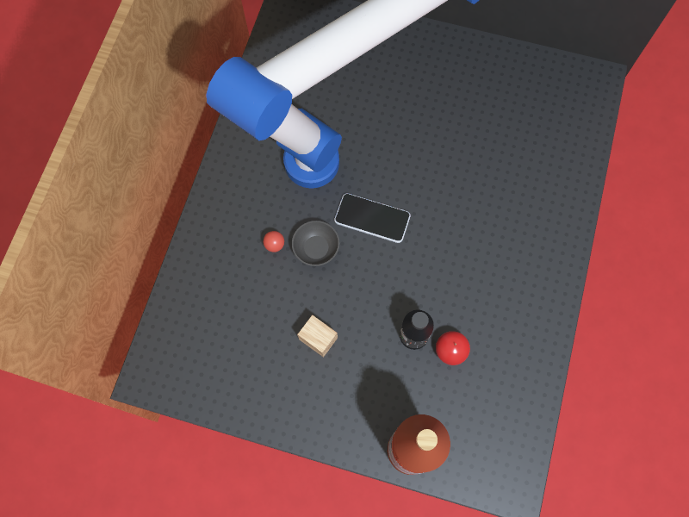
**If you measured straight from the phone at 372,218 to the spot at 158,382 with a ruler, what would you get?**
about 0.54 m

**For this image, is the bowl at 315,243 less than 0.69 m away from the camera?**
no

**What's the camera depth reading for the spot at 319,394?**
about 1.37 m

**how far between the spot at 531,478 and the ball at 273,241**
about 0.67 m

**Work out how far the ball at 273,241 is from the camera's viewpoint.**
about 1.42 m

